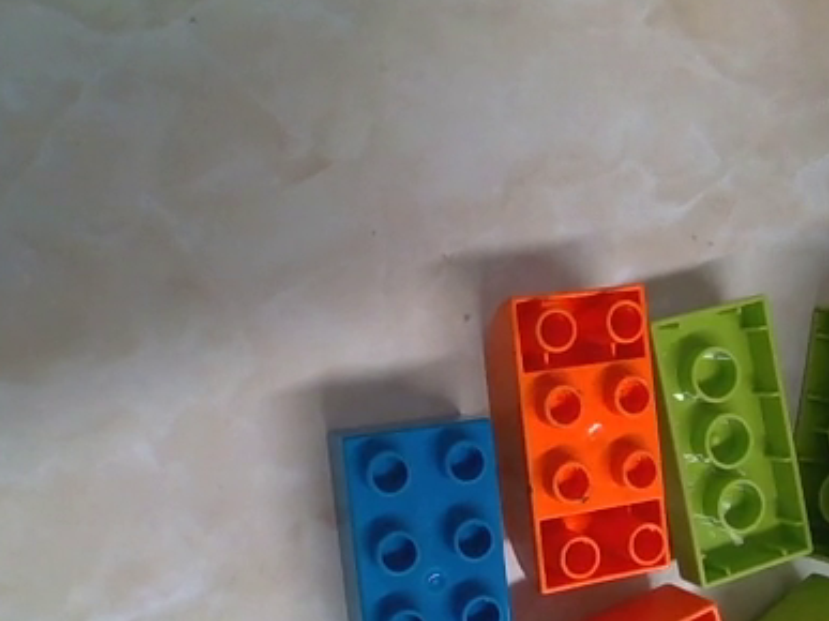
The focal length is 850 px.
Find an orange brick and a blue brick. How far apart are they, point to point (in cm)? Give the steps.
Orange brick: at (585, 433), depth ~ 18.1 cm
Blue brick: at (425, 577), depth ~ 17.3 cm
Offset across the image ~ 4.5 cm
Depth offset = 18.1 - 17.3 = 0.8 cm
Total distance = sqrt(offset across the image**2 + depth offset**2) = sqrt(4.5**2 + 0.8**2) = 4.6 cm
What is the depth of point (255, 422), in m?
0.182
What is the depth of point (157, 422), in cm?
17.7
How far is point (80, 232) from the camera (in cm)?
17.2
